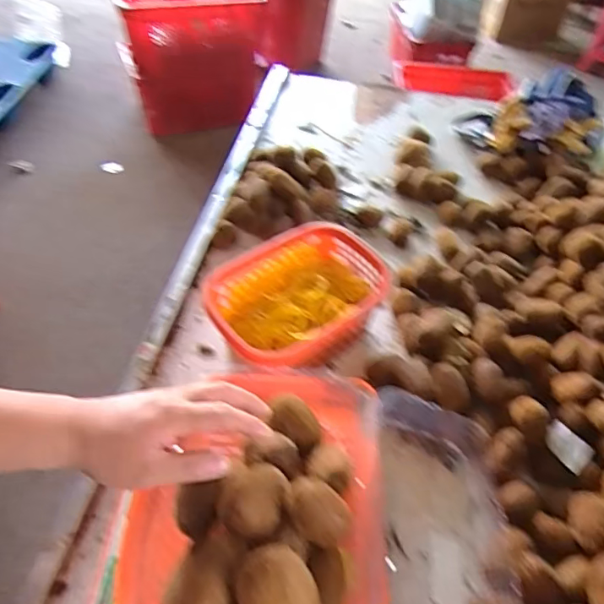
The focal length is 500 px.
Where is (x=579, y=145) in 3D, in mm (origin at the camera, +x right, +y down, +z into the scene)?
(599, -337, 1006)

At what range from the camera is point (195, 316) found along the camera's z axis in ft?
2.582

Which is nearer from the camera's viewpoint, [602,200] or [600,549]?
[600,549]

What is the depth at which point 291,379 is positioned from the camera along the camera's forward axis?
570mm

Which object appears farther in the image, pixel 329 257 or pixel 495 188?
pixel 495 188

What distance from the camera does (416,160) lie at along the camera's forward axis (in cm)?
101.5

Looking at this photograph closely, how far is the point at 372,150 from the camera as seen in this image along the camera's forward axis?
1.132 metres

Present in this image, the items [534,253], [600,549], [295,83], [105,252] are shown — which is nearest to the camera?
[600,549]

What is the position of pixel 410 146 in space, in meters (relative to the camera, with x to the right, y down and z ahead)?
(0.241, -0.347, 1.071)

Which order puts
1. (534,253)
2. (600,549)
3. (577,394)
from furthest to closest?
1. (534,253)
2. (577,394)
3. (600,549)

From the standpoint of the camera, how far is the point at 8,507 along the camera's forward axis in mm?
1396

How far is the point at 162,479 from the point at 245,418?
7.1 centimetres

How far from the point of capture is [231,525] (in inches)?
16.49

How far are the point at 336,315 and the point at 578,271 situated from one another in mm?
403

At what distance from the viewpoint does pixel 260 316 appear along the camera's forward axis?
0.693m

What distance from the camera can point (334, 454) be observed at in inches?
19.02

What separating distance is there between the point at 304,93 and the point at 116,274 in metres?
1.047

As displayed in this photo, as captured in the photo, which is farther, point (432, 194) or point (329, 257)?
point (432, 194)

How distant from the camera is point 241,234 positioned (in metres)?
0.914

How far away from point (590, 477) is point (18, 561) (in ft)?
4.384

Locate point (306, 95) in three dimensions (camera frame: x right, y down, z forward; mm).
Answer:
(11, -543, 1269)

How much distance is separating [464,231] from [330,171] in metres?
0.289

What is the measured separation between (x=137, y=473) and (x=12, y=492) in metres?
1.252
